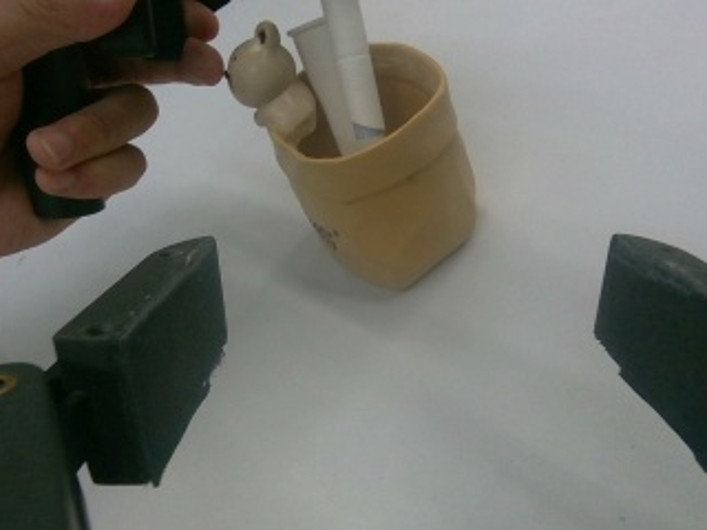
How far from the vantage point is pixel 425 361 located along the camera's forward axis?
18.6 cm

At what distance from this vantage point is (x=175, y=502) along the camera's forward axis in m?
0.186

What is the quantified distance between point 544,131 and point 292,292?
15.2 cm

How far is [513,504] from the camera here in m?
0.145

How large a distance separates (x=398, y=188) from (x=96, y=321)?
119mm

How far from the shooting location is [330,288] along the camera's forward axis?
0.744 feet

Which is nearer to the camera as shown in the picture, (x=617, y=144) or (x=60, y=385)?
(x=60, y=385)

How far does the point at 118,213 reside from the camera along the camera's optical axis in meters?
0.335

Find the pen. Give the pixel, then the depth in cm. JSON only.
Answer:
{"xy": [350, 54], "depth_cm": 17.4}

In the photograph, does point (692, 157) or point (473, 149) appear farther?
point (473, 149)

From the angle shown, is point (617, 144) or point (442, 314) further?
point (617, 144)

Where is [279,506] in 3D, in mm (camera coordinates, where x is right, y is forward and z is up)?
(-26, 170, -86)

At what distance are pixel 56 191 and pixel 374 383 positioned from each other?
0.133 meters

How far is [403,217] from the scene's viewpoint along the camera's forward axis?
0.587 ft

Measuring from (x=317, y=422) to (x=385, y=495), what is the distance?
3.9 centimetres

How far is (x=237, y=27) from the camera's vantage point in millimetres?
481

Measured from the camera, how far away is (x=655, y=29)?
262 millimetres

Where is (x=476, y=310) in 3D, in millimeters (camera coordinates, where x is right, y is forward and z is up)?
(50, 192, -18)

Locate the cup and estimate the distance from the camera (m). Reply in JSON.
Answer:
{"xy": [396, 210], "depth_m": 0.176}
